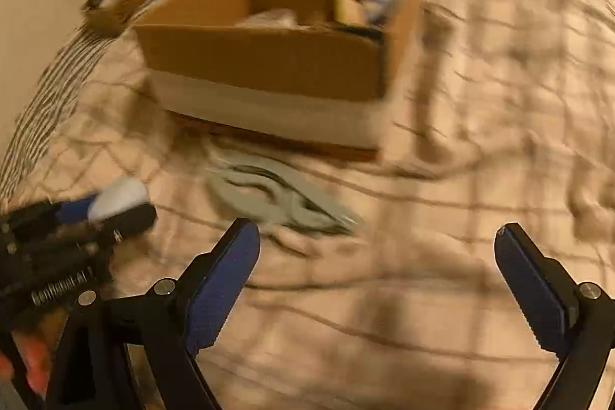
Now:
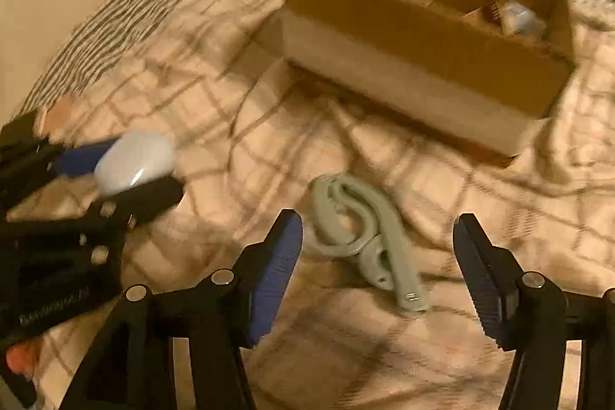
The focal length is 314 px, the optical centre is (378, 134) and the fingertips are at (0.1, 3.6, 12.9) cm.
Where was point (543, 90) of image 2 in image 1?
[366, 72]
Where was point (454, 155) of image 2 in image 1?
[316, 161]
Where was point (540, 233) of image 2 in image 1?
[421, 223]
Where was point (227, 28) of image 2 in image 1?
[121, 92]
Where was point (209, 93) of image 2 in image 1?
[114, 156]
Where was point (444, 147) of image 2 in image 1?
[305, 156]
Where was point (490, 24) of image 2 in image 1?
[330, 20]
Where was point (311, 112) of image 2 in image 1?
[197, 152]
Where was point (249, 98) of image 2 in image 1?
[145, 153]
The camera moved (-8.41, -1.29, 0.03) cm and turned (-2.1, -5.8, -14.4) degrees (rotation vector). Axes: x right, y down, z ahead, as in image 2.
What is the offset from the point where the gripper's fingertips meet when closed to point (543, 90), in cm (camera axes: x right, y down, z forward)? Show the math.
In image 1: (366, 72)
Lens distortion: too large to triangulate
Depth by eye ≈ 17.5 cm
Right of the camera ≈ 10.3 cm
Down from the camera ≈ -2.7 cm
Offset = (right, down, depth) - fingertips = (10.3, -2.7, 17.5) - (0.1, 3.6, 12.9) = (10.2, -6.3, 4.6) cm
Would the fingertips close on that exact spot? no
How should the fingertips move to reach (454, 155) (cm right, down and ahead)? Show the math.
In image 1: (316, 161)
Lens distortion: small
Without the rotation = (316, 161) rotated by (2.1, 5.8, 14.4) degrees = (345, 137)
Shift in x = 345 - 454 = -109 px
Pixels from centre = 345 - 378 = -33 px
Depth = (focal length × move right - pixels from centre × move ahead) / shift = (314 × (-8.41) - (-33) × 0.03) / (-109) = (-2640.74 - (-0.99)) / (-109) = -2639.75 / (-109) = 24.2 cm
Right of the camera = (x - centre x) × depth / focal length = (454 - 378) × 24.2 / 314 = 5.9 cm
Down from the camera = (y - centre y) × depth / focal length = (155 - 134) × 24.2 / 314 = 1.6 cm
Offset = (right, down, depth) - fingertips = (5.9, 1.6, 24.2) - (0.1, 3.6, 12.9) = (5.8, -2.0, 11.3) cm
Would the fingertips close on that exact spot? no
